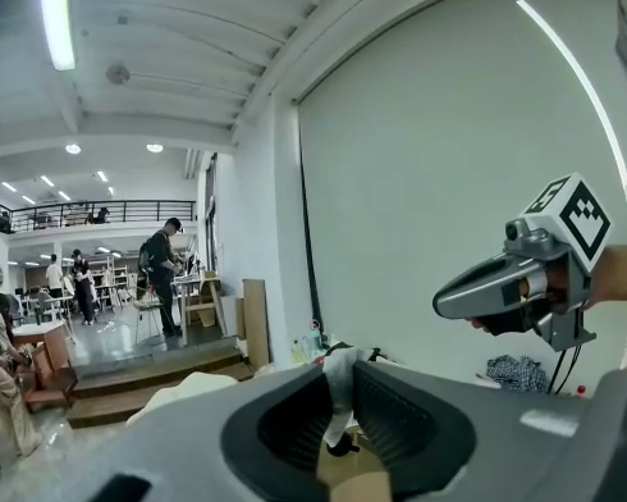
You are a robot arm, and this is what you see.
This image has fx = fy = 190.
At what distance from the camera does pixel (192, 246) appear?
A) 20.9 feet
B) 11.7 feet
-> A) 20.9 feet
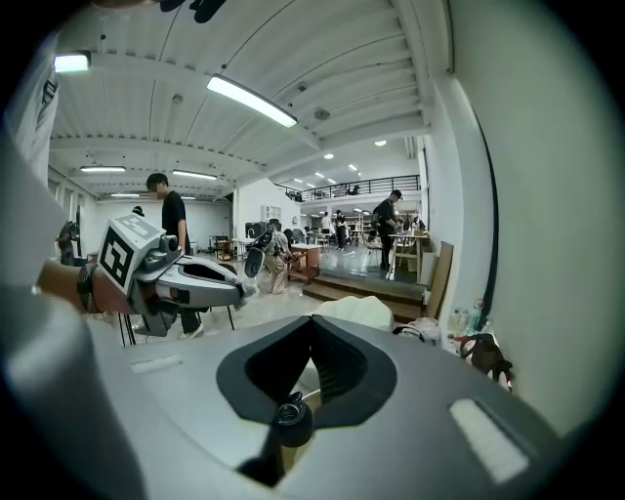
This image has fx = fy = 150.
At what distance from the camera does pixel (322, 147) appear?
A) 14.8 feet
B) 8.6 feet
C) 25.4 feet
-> B) 8.6 feet
